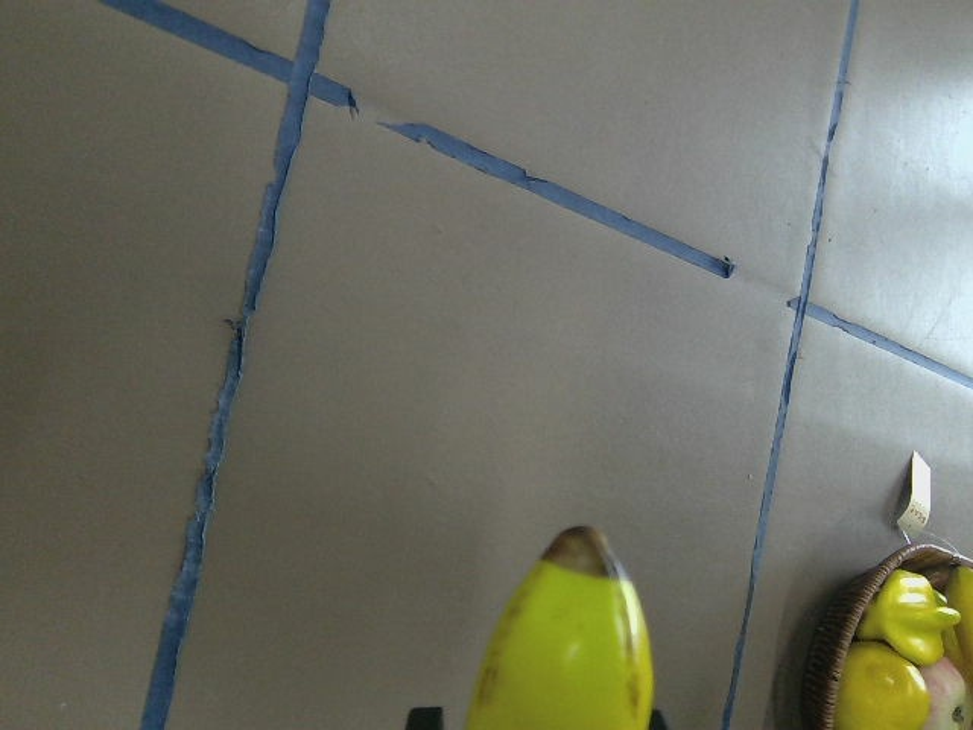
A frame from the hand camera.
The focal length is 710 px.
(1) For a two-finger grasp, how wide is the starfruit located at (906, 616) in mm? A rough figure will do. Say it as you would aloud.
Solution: Fifty-nine millimetres
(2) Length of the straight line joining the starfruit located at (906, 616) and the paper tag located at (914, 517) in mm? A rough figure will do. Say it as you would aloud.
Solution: One hundred thirty-eight millimetres
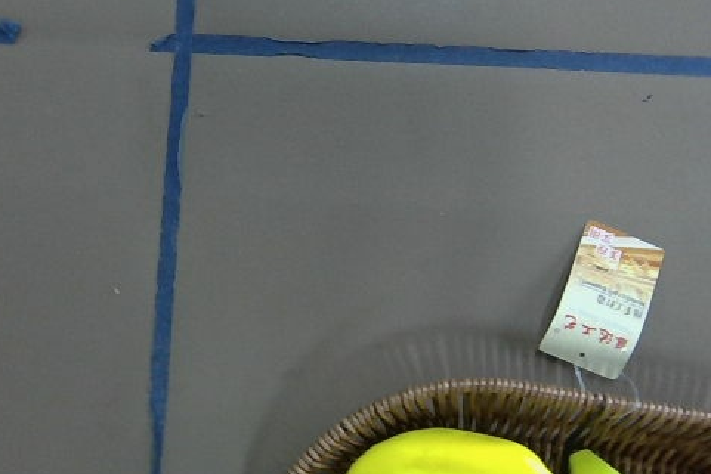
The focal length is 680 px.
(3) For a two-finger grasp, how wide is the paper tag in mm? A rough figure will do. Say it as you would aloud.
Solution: Forty-two millimetres
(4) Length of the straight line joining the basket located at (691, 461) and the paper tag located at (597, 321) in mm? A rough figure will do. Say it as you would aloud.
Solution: Eighty-one millimetres
